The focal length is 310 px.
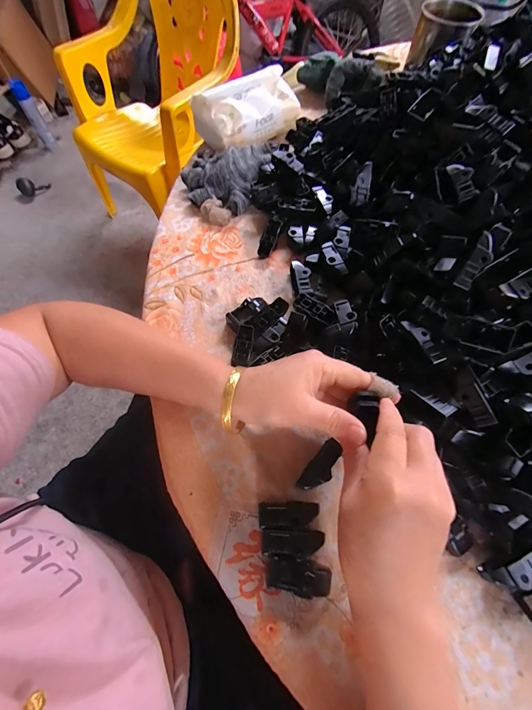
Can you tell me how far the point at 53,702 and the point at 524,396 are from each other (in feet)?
1.279

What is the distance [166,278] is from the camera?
0.366m

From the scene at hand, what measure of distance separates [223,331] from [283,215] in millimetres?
169

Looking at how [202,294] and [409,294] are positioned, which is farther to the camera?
[202,294]

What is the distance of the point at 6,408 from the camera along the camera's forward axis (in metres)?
0.227

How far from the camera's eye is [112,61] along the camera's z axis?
1548 mm

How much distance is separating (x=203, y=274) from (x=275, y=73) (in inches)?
13.41

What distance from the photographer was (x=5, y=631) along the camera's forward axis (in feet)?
0.568

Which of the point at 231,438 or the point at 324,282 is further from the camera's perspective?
the point at 324,282

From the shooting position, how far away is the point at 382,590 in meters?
0.181

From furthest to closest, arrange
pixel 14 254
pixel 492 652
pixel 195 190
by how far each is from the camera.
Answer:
pixel 14 254 > pixel 195 190 > pixel 492 652

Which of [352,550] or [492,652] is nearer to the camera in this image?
[352,550]

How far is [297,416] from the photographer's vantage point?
0.753 feet

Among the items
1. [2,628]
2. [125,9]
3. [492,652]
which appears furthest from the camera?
[125,9]

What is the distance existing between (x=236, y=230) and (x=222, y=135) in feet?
0.509

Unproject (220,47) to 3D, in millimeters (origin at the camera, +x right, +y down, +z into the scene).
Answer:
(-149, -1013, 1025)

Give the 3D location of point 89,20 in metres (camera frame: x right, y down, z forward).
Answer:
(-0.959, -1.815, 1.689)

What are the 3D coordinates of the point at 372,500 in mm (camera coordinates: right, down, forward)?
(63, 85, 183)

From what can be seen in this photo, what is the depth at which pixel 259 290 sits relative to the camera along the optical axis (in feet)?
1.188

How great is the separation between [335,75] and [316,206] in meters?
0.257

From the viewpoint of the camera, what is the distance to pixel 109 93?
44.17 inches

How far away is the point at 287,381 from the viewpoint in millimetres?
233

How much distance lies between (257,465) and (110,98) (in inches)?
56.96
